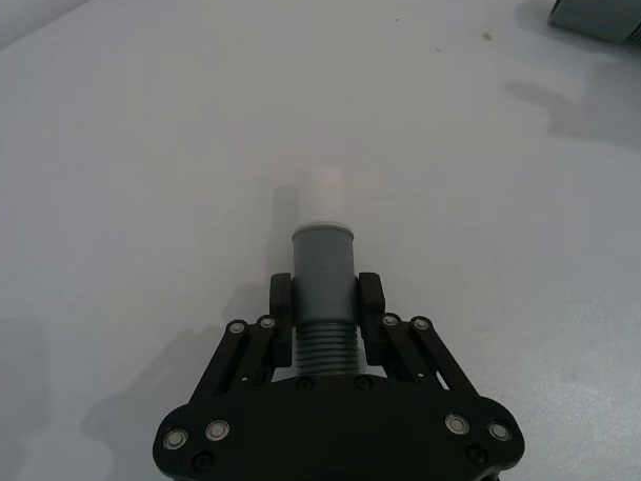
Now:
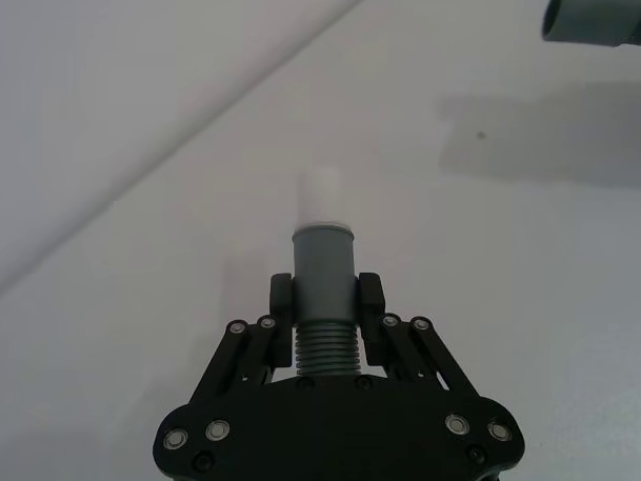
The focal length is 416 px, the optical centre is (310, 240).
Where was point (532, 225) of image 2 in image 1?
[531, 152]
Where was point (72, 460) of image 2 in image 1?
out of view
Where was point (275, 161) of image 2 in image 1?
[235, 30]
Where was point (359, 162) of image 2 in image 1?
[340, 47]
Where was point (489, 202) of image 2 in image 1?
[488, 119]
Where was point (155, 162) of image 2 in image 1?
[76, 6]
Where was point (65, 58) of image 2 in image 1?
out of view
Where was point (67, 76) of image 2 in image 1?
out of view
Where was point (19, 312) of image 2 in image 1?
out of view
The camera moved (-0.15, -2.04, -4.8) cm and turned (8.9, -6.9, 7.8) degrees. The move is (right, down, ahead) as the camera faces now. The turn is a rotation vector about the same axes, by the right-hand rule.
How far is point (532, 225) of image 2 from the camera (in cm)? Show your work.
Match in image 1: (531, 152)
Lens distortion: small
Corrected for the turn = (531, 152) rotated by (-8.9, 6.9, -7.8) degrees = (582, 180)
Parallax in x = 582 - 532 = 50 px
Pixels from centre = 582 - 310 = 272 px
Depth = (focal length × move right - pixels from centre × move ahead) / parallax = (416 × (-0.15) - 272 × (-4.8)) / 50 = (-62.4 - (-1305.6)) / 50 = 1243.2 / 50 = 24.9 cm
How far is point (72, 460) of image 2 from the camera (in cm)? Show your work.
Match in image 1: out of view, so can't triangulate
Depth ≈ 22.4 cm
